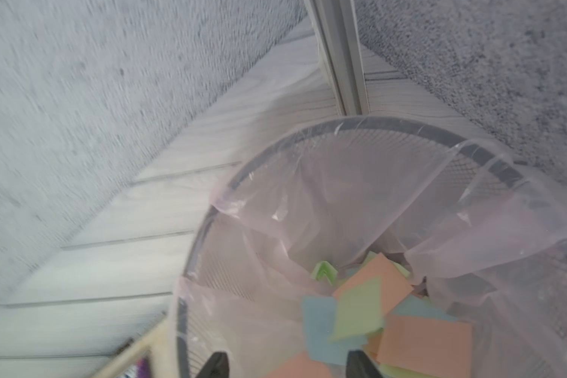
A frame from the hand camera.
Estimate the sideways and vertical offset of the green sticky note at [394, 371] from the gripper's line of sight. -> right 99 mm, then down 146 mm
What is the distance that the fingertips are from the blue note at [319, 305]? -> 197 mm
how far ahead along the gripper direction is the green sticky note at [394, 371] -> 87 mm
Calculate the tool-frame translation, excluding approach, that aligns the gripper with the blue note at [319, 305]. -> right 34 mm, then down 129 mm
